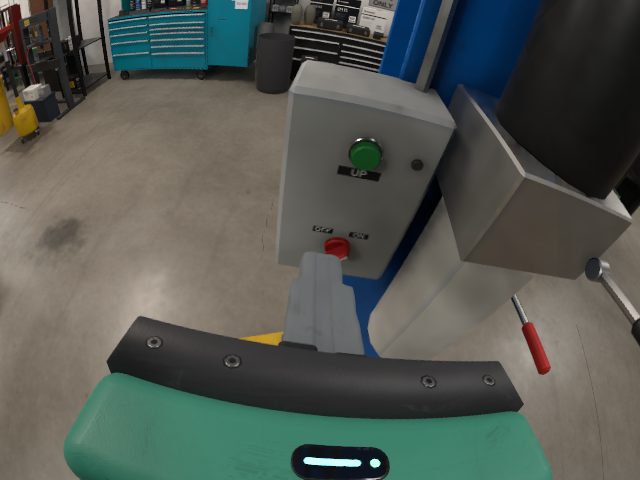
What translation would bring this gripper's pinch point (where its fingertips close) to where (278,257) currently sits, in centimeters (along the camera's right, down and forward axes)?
(-6.5, 1.2, 31.2)

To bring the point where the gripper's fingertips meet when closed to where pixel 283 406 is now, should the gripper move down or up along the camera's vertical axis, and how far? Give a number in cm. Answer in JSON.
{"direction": "down", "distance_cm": 2.0}

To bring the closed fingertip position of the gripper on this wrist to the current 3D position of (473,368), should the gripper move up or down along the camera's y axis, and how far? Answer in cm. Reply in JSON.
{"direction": "down", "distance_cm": 2.2}

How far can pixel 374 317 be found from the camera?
60.3 centimetres

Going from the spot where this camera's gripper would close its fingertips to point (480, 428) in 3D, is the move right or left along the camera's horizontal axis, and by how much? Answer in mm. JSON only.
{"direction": "right", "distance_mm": 39}

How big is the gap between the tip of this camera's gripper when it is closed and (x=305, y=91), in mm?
194

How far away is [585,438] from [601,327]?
1123 millimetres

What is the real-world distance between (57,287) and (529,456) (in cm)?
221.2

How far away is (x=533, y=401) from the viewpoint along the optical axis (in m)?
1.403

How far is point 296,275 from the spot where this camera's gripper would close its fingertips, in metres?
1.643

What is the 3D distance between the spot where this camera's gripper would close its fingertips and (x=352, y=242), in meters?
0.273

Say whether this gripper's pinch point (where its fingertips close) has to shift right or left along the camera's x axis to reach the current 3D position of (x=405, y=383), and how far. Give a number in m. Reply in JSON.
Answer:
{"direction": "right", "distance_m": 0.022}

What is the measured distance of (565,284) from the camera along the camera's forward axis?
82.61 inches

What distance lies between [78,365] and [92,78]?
13.927ft

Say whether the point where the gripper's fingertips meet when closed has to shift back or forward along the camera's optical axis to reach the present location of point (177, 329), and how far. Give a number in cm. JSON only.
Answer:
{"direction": "back", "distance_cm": 9.3}

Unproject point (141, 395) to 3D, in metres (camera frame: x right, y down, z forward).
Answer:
(-0.037, 0.032, 0.050)

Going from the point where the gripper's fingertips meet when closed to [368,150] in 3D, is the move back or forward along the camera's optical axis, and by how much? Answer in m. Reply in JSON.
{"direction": "forward", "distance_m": 0.134}

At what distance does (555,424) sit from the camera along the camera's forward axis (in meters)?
1.292

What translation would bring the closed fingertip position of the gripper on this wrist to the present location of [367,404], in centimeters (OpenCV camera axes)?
(1.2, 2.2, -10.2)

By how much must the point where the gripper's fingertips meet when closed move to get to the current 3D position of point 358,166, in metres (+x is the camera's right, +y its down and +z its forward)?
(0.042, -0.094, 0.151)
